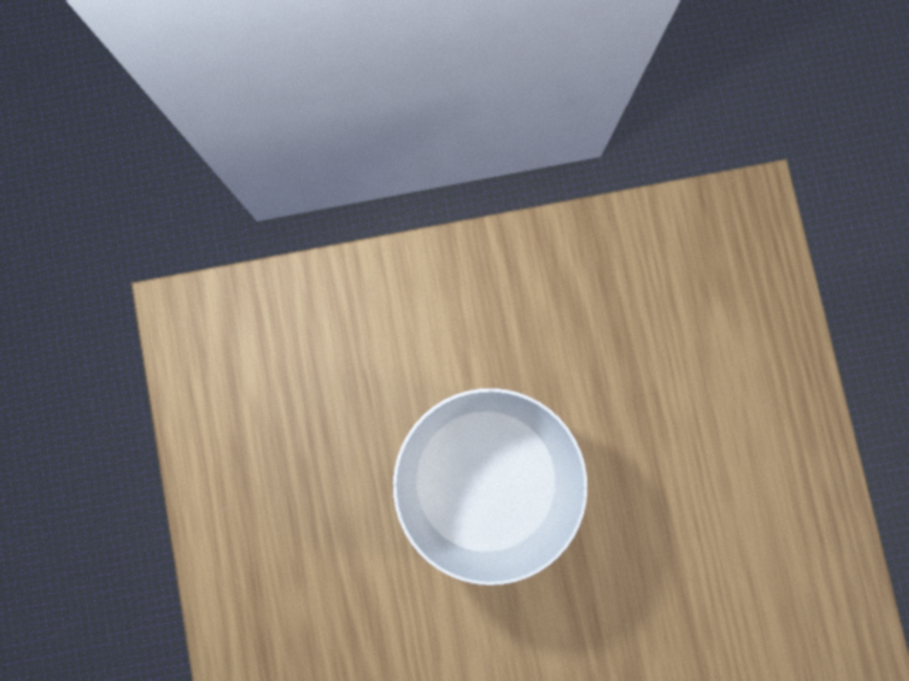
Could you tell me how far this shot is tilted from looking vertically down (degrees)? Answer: 7
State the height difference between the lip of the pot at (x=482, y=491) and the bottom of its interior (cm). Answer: 9.6
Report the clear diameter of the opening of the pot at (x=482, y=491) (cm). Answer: 14.9
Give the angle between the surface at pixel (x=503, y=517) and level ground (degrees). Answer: 0
